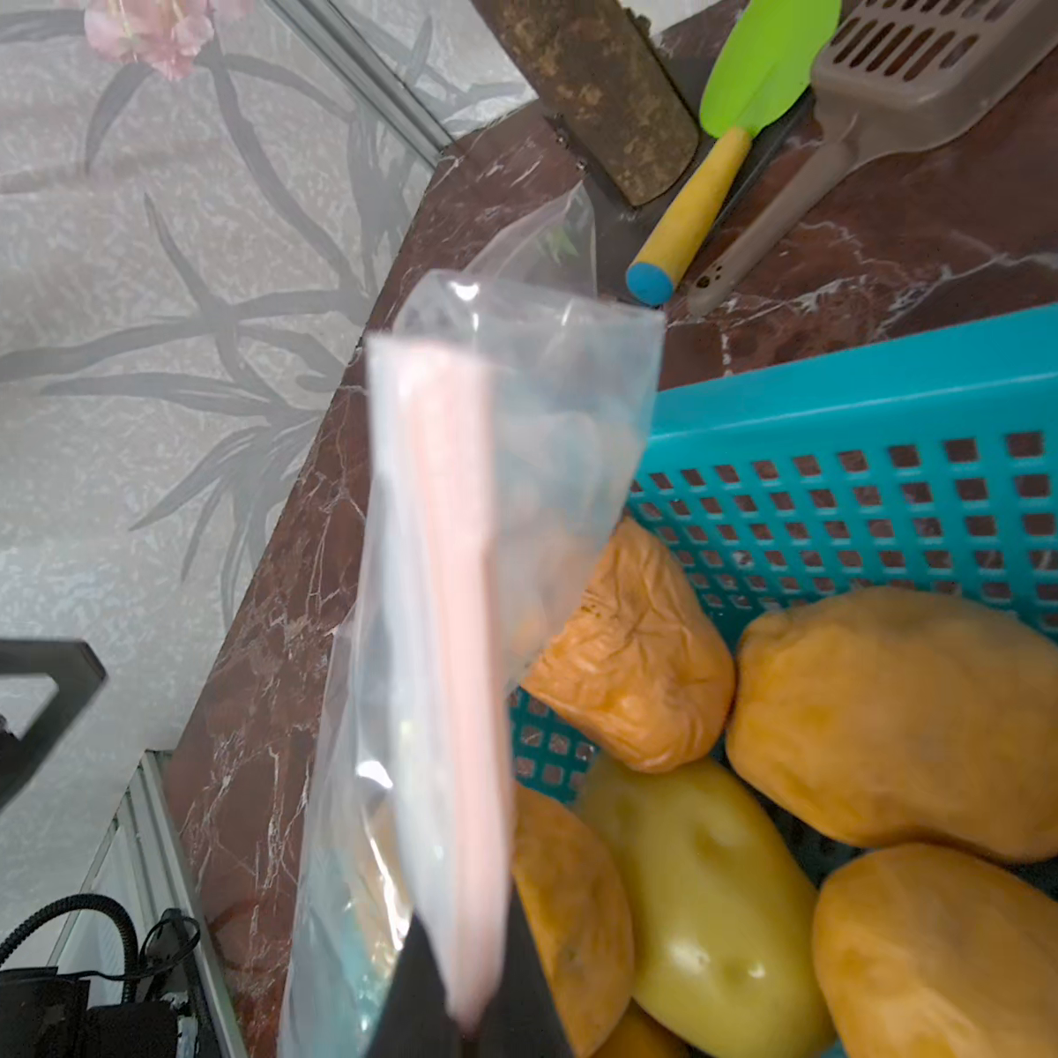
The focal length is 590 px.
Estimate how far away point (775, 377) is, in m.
0.153
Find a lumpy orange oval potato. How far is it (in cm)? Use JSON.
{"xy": [632, 670], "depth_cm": 17.5}
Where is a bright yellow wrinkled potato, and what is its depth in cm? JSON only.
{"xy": [920, 721], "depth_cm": 14.4}
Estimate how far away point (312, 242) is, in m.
0.657
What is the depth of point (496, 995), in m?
0.065
